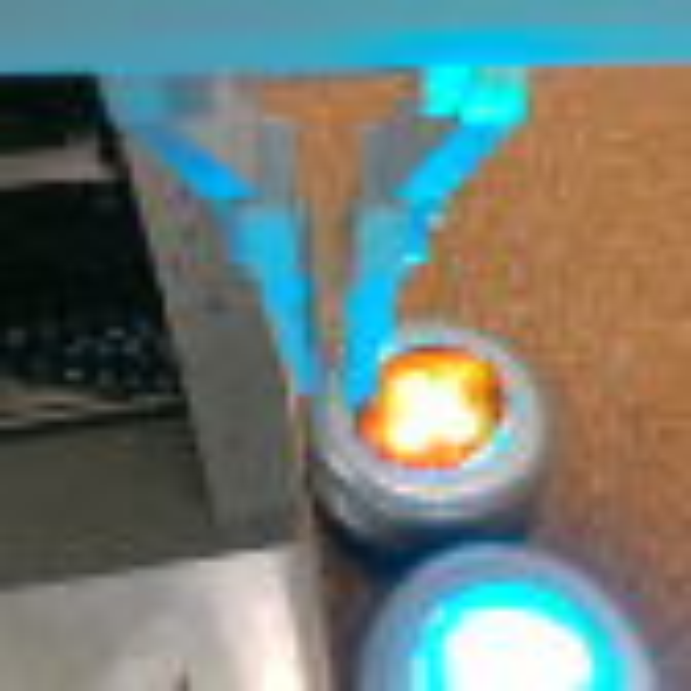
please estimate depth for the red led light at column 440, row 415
Maybe 228 mm.

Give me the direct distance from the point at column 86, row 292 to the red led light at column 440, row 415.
That's roughly 1497 mm.

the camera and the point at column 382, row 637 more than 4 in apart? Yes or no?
Yes

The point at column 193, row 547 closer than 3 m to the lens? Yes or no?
Yes

